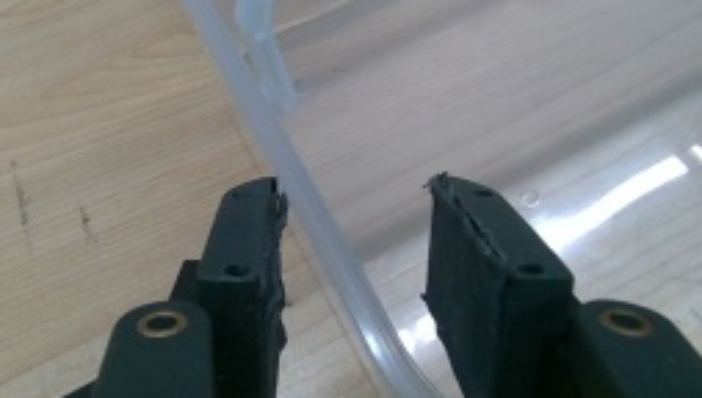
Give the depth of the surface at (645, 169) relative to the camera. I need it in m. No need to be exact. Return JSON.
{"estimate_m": 0.21}
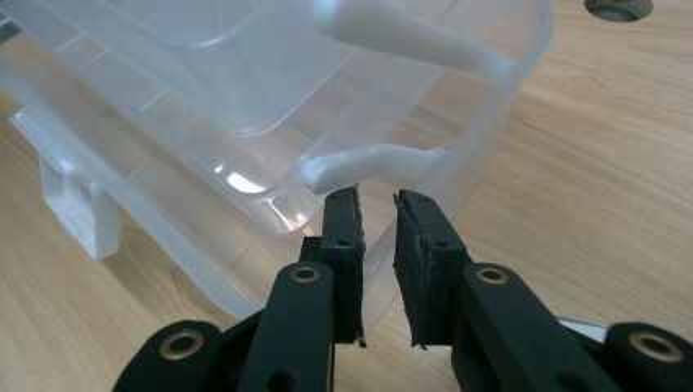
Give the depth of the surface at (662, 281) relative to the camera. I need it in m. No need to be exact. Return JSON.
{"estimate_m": 0.18}
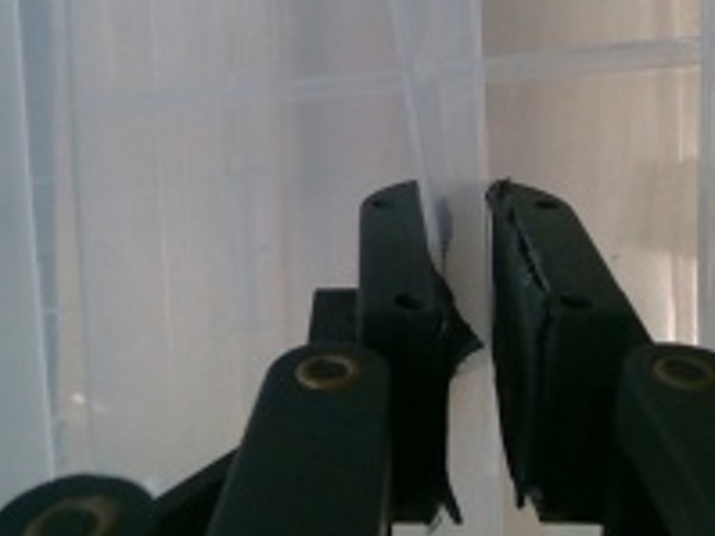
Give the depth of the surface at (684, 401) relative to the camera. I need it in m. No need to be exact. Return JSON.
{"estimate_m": 0.07}
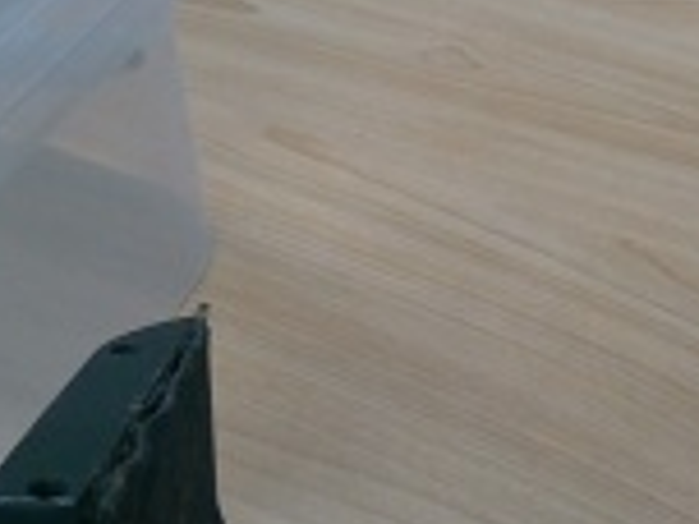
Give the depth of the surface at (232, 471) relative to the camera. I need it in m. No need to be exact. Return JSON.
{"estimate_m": 0.25}
